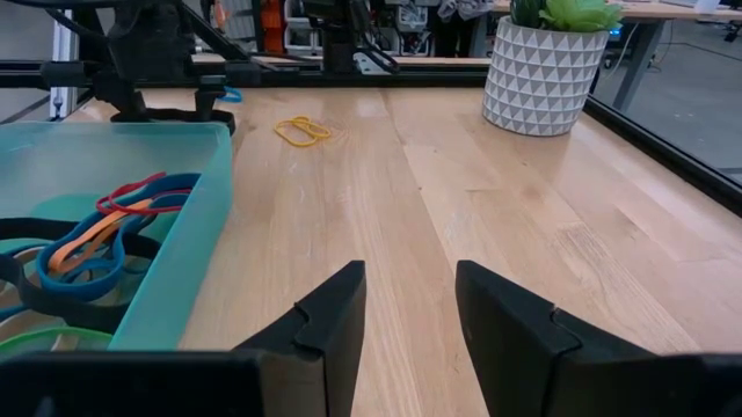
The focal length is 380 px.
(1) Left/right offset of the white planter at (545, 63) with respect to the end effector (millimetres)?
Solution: 188 millimetres to the right to line up with the white planter at (545, 63).
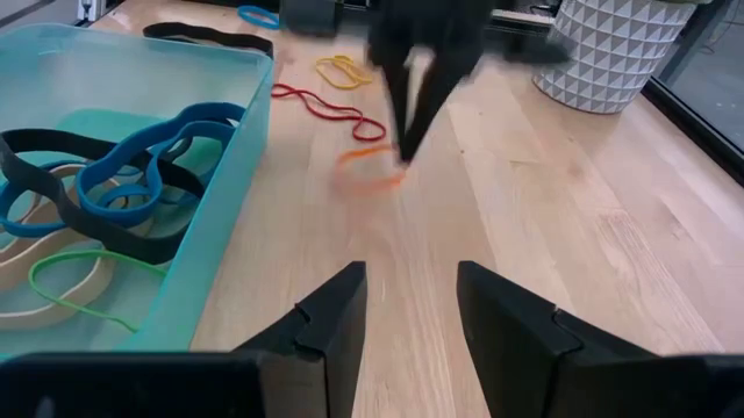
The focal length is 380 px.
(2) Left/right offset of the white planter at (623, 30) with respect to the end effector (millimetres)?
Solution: 250 millimetres to the right to line up with the white planter at (623, 30).
